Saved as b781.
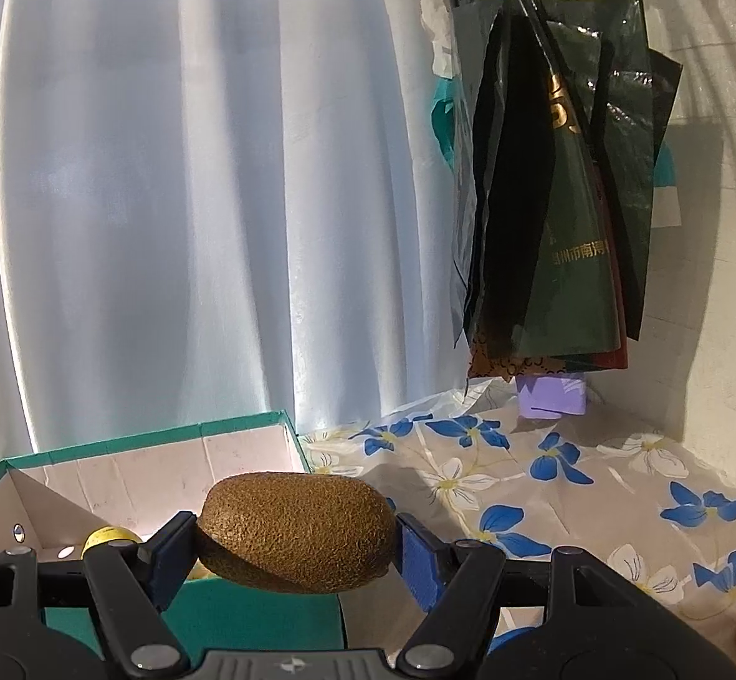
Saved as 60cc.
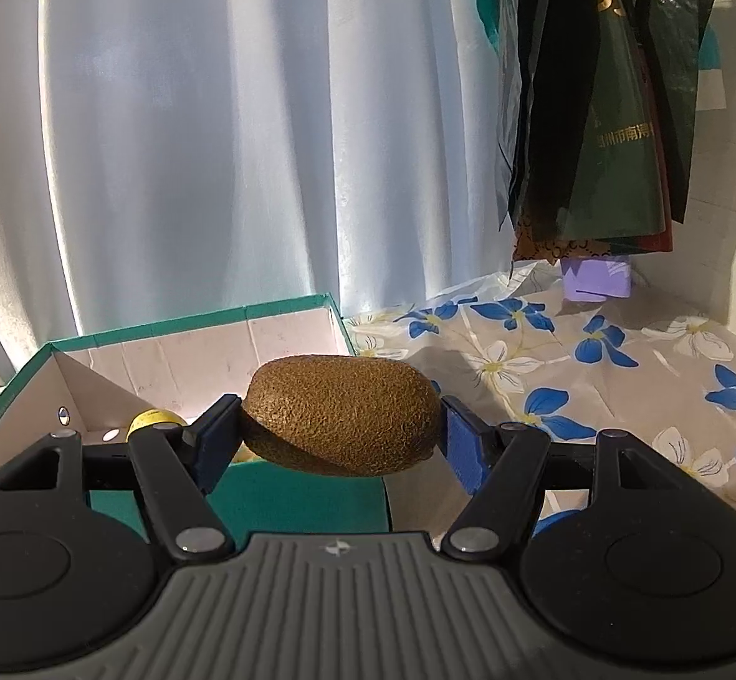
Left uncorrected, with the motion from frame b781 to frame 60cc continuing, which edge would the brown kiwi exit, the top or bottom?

Top

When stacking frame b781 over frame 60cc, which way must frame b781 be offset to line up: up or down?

Up

